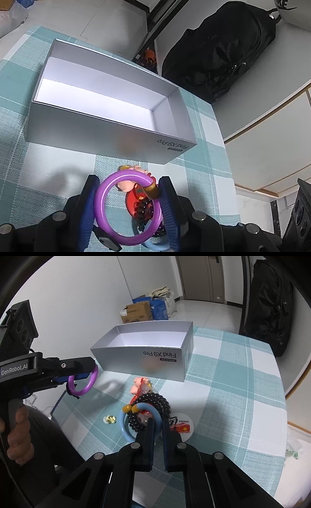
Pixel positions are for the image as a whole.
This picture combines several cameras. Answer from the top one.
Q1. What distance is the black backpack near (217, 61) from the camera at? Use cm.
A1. About 50.8 centimeters.

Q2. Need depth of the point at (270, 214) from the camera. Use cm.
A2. About 153.6 centimeters.

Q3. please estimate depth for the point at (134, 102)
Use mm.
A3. About 274 millimeters.

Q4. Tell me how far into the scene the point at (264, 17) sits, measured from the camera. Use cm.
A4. About 43.7 centimeters.

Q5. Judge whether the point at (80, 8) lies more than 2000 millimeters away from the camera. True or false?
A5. False.

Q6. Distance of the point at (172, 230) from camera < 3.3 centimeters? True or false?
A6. False.

